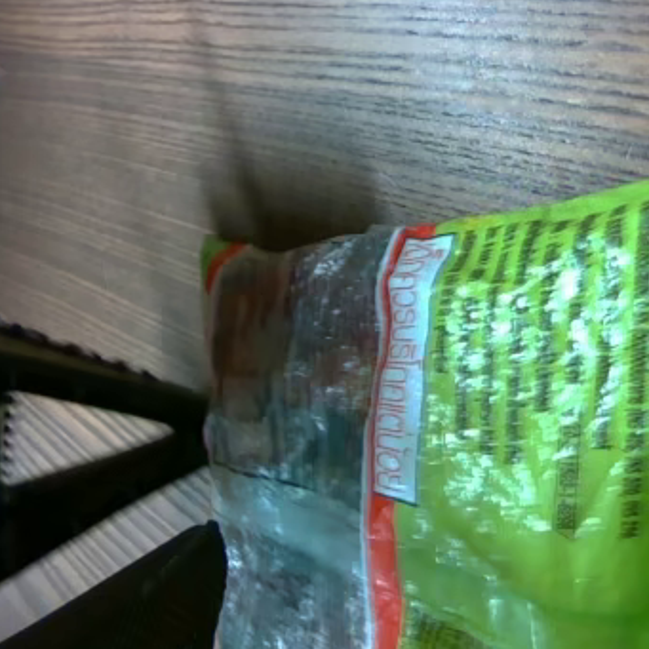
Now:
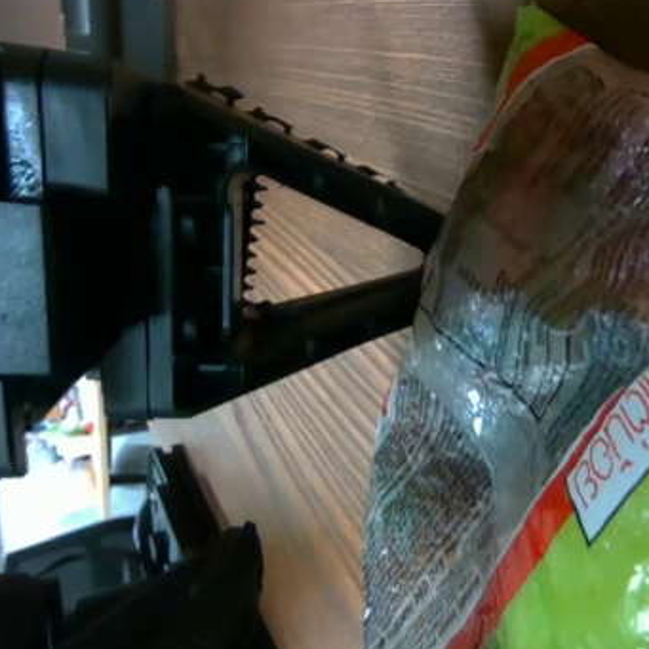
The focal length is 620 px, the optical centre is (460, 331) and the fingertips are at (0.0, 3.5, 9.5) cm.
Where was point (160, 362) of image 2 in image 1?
out of view
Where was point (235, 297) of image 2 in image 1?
out of view
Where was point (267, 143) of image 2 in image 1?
[31, 369]
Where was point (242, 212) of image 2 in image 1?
[1, 422]
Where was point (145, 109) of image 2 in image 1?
out of view
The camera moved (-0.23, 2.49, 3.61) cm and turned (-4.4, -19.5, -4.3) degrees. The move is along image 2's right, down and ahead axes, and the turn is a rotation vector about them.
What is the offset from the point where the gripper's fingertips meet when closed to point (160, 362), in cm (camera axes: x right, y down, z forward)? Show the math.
In image 1: out of view, so can't triangulate
Depth by eye ≈ 11.7 cm
Right of the camera = (x - centre x) * depth / focal length = (160 - 460) * 11.7 / 620 = -5.7 cm
Down from the camera = (y - centre y) * depth / focal length = (362 - 331) * 11.7 / 620 = 0.6 cm
From the fingertips = (right, down, depth) - fingertips = (-5.7, 0.6, 11.7) - (0.0, 3.5, 9.5) = (-5.7, -2.9, 2.2) cm
Is that point where the fingertips would close? no
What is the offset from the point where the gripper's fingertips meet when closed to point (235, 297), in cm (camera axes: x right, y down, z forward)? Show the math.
In image 1: out of view, so can't triangulate
Depth by eye ≈ 12.6 cm
Right of the camera = (x - centre x) * depth / focal length = (235 - 460) * 12.6 / 620 = -4.6 cm
Down from the camera = (y - centre y) * depth / focal length = (297 - 331) * 12.6 / 620 = -0.7 cm
From the fingertips = (right, down, depth) - fingertips = (-4.6, -0.7, 12.6) - (0.0, 3.5, 9.5) = (-4.6, -4.2, 3.1) cm
Is that point where the fingertips would close? no
